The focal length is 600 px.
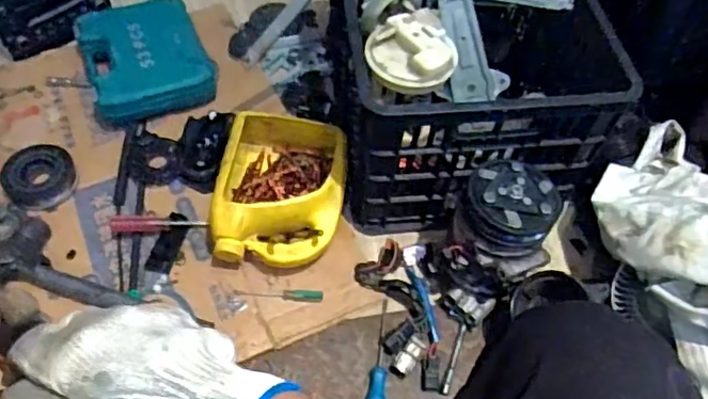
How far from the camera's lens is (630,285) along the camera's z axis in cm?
81.9

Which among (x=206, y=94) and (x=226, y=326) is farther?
(x=206, y=94)

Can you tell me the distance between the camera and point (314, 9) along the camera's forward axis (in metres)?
1.234

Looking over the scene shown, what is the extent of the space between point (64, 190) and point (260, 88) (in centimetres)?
36.7

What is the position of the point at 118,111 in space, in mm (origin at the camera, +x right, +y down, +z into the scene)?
(-384, -143, 974)

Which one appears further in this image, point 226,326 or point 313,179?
point 313,179

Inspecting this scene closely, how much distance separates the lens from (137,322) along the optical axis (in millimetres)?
304

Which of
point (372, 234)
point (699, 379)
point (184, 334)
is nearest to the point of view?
point (184, 334)

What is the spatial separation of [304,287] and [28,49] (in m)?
0.701

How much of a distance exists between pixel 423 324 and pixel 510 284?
0.133 m

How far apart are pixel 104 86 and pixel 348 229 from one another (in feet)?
1.516

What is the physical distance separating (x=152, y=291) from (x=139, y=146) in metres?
0.263

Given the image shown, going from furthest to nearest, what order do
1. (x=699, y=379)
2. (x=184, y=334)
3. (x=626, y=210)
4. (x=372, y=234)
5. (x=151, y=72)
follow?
(x=151, y=72), (x=372, y=234), (x=626, y=210), (x=699, y=379), (x=184, y=334)

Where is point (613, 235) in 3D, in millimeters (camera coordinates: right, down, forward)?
(346, 48, 812)

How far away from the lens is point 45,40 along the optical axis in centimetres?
110.4

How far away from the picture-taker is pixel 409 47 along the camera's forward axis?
0.782 metres

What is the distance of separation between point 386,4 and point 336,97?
0.183 m

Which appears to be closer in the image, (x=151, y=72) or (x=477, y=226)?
(x=477, y=226)

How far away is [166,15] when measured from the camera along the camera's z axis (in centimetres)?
110.4

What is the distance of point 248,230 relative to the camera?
82.2 cm

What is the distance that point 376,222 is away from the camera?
895 mm

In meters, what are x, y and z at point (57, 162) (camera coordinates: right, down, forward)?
(-0.469, -0.058, 0.944)

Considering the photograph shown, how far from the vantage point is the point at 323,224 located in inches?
33.07
